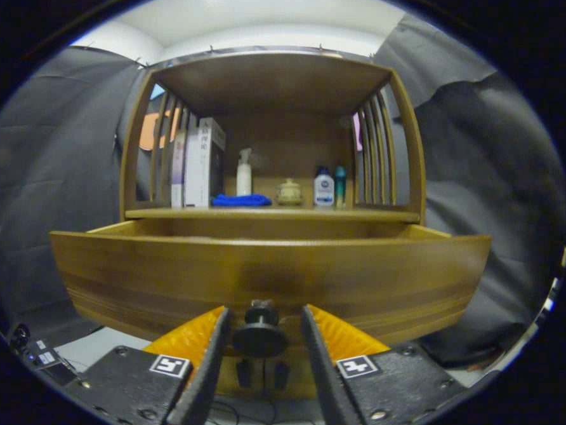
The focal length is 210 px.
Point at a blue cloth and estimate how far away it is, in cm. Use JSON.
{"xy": [246, 201], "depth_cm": 50.4}
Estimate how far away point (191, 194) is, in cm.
49.0
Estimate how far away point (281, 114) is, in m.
0.594
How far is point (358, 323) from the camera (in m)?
0.151
